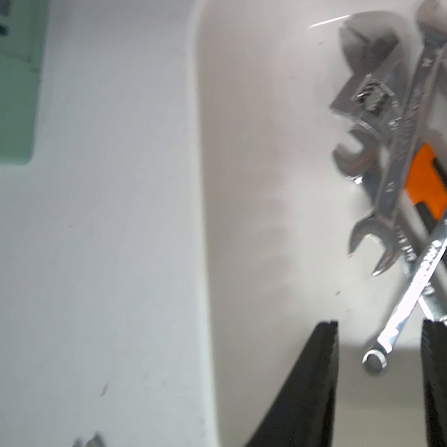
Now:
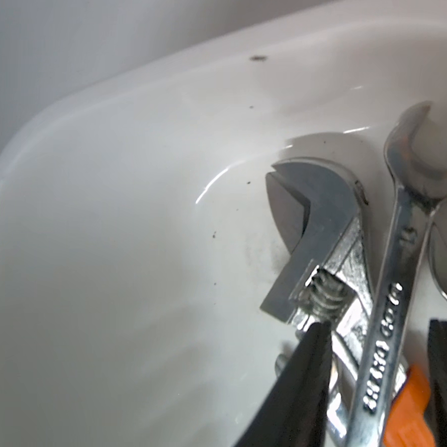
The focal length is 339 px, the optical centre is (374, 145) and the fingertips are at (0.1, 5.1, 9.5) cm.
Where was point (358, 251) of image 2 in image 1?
[396, 72]
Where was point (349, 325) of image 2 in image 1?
[387, 116]
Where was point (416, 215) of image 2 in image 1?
[429, 49]
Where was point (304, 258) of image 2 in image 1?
[362, 74]
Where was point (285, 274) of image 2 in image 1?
[349, 85]
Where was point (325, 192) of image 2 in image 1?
[380, 34]
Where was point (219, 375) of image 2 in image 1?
[285, 170]
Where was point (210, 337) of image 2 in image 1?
[282, 145]
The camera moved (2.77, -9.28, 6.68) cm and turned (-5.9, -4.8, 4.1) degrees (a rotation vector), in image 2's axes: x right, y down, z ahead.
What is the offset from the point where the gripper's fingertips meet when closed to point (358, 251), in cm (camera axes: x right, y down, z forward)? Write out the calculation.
Same point in image 1: (396, 72)
Lens distortion: small
Without the rotation = (396, 72) rotated by (5.9, 4.8, -4.1) degrees = (419, 31)
Parallax in y = 31 - 251 = -220 px
Pixels from centre = 31 - 145 = -114 px
Depth = (focal length · move down - pixels from centre · move ahead) / parallax = (339 · (-9.28) - (-114) · 6.68) / (-220) = (-3145.92 - (-761.52)) / (-220) = -2384.4 / (-220) = 10.8 cm
Right of the camera ≈ -0.5 cm
Down from the camera ≈ 3.2 cm
Offset = (right, down, depth) - fingertips = (-0.5, 3.2, 10.8) - (0.1, 5.1, 9.5) = (-0.6, -1.9, 1.3) cm
Between the fingers? no
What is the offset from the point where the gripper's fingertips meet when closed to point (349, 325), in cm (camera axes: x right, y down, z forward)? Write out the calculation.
Same point in image 1: (387, 116)
Lens distortion: small
Without the rotation = (387, 116) rotated by (5.9, 4.8, -4.1) degrees = (413, 78)
Parallax in y = 78 - 325 = -247 px
Pixels from centre = 78 - 145 = -67 px
Depth = (focal length · move down - pixels from centre · move ahead) / parallax = (339 · (-9.28) - (-67) · 6.68) / (-247) = (-3145.92 - (-447.56)) / (-247) = -2698.36 / (-247) = 10.9 cm
Right of the camera ≈ -0.8 cm
Down from the camera ≈ 5.4 cm
Offset = (right, down, depth) - fingertips = (-0.8, 5.4, 10.9) - (0.1, 5.1, 9.5) = (-0.9, 0.3, 1.4) cm
Between the fingers? maybe
